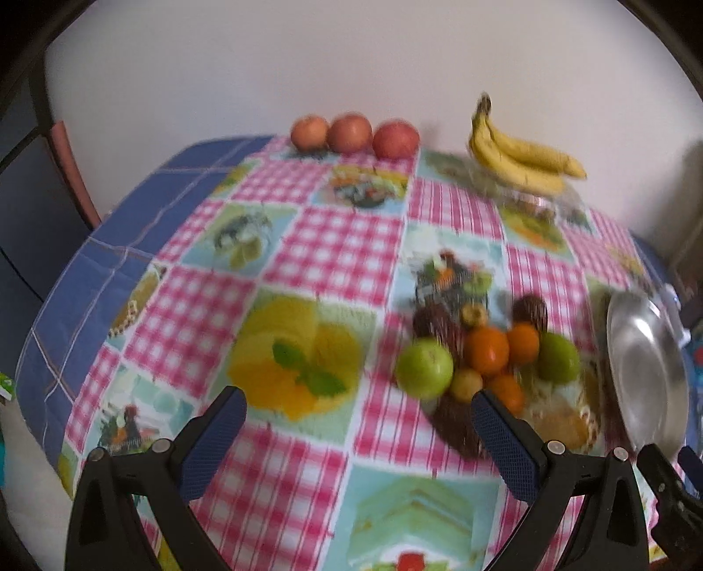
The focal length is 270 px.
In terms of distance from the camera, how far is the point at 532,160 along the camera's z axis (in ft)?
0.97

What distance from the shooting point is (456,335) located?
197mm

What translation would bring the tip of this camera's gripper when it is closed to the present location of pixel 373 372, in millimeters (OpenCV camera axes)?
(14, 14, 74)

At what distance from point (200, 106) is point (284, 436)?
72.1 centimetres

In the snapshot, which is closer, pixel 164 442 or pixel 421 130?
pixel 164 442

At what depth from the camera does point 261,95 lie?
0.41 meters

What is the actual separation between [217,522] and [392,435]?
14.8 centimetres

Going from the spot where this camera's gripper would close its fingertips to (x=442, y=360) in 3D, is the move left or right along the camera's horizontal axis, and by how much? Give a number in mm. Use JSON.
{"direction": "right", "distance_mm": 54}

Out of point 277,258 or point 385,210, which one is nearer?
point 277,258

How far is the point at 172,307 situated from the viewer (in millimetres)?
234

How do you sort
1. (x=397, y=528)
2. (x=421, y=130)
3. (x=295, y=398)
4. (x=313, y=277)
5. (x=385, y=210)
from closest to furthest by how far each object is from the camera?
(x=397, y=528), (x=295, y=398), (x=313, y=277), (x=385, y=210), (x=421, y=130)

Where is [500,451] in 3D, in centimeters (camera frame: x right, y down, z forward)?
(5.1, 5.0, 7.5)

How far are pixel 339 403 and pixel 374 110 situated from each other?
0.50 meters

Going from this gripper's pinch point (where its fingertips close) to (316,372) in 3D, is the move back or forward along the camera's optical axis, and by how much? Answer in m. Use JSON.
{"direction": "forward", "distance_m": 0.073}

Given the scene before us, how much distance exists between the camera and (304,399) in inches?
7.52

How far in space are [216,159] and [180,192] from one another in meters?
0.12

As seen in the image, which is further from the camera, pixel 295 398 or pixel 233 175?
pixel 233 175

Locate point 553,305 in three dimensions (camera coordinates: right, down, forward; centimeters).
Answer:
(21.8, -0.3, 23.9)

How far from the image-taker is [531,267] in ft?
0.86

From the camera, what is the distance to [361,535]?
13.3cm

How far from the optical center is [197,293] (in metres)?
0.24

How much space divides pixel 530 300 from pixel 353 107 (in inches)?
18.00

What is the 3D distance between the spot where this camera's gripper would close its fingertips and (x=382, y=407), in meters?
0.07

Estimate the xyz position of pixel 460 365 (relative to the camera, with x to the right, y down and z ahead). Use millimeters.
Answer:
(79, 43, 191)

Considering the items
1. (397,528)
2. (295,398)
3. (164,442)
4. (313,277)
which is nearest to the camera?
(164,442)

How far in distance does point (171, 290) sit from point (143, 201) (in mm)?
295

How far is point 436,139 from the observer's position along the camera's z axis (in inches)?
16.70
